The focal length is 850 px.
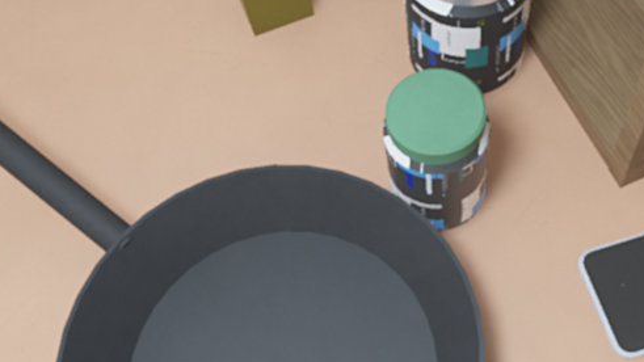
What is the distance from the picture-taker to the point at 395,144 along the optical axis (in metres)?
0.47

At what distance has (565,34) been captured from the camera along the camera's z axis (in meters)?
0.58

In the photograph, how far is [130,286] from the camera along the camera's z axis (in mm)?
530

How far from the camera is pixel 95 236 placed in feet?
1.73

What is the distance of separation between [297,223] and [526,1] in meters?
0.20

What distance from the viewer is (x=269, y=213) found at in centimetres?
54.8

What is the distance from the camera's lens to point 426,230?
500 mm

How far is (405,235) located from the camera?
0.51 metres

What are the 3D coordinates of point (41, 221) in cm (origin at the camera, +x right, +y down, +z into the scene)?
(-18.5, 2.7, 58.8)

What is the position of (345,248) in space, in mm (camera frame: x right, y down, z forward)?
(15, 43, 544)

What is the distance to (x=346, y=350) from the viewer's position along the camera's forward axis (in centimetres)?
51.2

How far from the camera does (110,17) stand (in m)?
0.66

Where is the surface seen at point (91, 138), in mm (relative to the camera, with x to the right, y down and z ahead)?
(-159, -29, 614)
